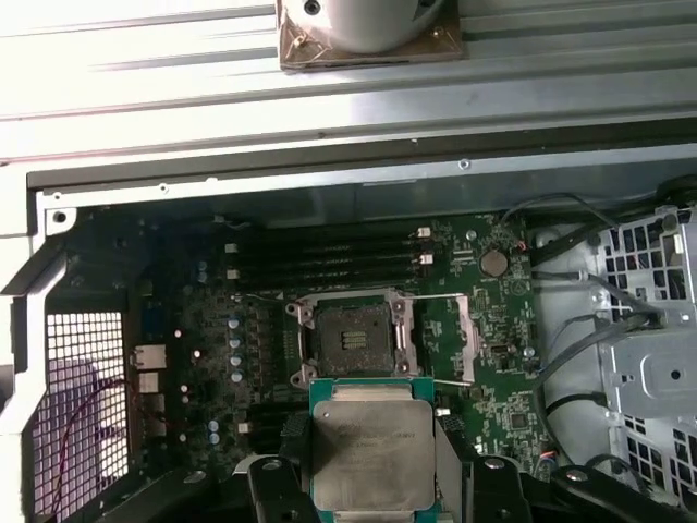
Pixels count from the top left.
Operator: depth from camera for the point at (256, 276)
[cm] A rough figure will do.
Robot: Approx. 34 centimeters.
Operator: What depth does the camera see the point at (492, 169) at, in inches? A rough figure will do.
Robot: Approx. 8 inches.
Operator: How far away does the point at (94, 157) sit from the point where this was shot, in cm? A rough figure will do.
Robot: Approx. 38 centimeters.
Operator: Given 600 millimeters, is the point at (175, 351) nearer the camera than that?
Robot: Yes.
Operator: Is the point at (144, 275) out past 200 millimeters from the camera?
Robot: Yes.
